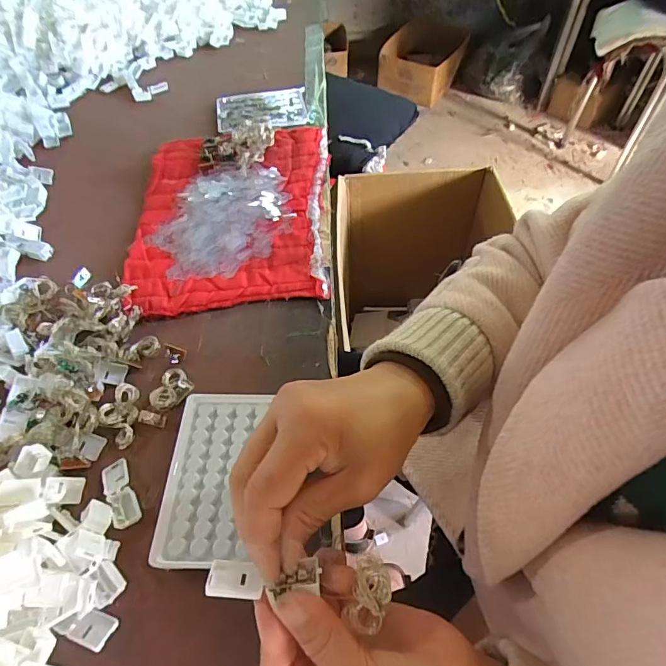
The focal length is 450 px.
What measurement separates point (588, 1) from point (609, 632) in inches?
81.93

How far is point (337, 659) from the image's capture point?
0.206 m

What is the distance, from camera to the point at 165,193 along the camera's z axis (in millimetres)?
559

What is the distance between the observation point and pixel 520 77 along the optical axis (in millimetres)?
1976

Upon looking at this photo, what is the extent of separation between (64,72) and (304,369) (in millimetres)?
704

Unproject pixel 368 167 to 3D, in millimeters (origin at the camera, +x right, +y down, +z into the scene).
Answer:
(76, -356, 965)

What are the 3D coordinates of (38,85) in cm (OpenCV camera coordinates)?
(-47.9, -40.3, 73.2)

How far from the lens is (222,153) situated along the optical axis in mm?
586

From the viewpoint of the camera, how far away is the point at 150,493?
357mm

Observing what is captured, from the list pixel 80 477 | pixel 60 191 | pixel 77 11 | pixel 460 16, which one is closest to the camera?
pixel 80 477

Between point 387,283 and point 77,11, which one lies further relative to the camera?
point 387,283

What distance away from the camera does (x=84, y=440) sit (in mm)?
376

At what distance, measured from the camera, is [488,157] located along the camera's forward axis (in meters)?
1.793

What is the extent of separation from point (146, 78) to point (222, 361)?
0.587 m

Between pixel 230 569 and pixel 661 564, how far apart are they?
0.193 m

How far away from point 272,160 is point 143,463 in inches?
16.30

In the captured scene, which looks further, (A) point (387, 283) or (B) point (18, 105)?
(A) point (387, 283)

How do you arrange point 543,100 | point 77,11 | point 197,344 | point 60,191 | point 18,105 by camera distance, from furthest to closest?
1. point 543,100
2. point 77,11
3. point 18,105
4. point 60,191
5. point 197,344

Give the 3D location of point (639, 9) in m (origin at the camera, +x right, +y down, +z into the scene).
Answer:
(0.928, -0.980, 1.362)

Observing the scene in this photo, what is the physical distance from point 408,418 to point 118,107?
717 mm

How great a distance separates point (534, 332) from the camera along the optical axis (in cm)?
24.5

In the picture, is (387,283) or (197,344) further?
(387,283)

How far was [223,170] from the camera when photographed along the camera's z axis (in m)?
0.574
